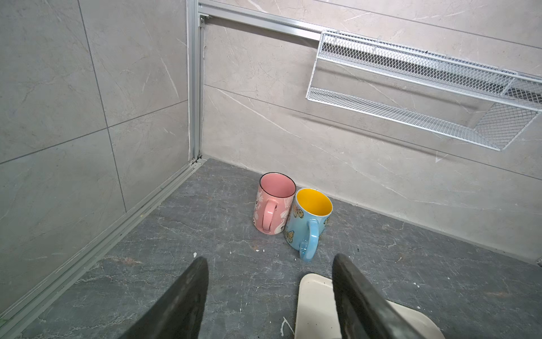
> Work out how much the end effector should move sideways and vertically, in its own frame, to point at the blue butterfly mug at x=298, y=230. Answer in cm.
6.2 right and 22.0 down
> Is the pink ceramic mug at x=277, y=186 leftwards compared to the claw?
Nope
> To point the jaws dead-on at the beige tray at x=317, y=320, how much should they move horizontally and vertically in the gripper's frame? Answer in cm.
8.3 right and 29.3 down
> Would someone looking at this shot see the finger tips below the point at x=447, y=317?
Nope
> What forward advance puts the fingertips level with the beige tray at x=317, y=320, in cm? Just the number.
11.6
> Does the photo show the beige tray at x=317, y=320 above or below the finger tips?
Below
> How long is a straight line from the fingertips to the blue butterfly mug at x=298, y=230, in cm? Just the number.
33.2
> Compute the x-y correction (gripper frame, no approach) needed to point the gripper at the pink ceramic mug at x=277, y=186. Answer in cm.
2.1 right and 17.7 down
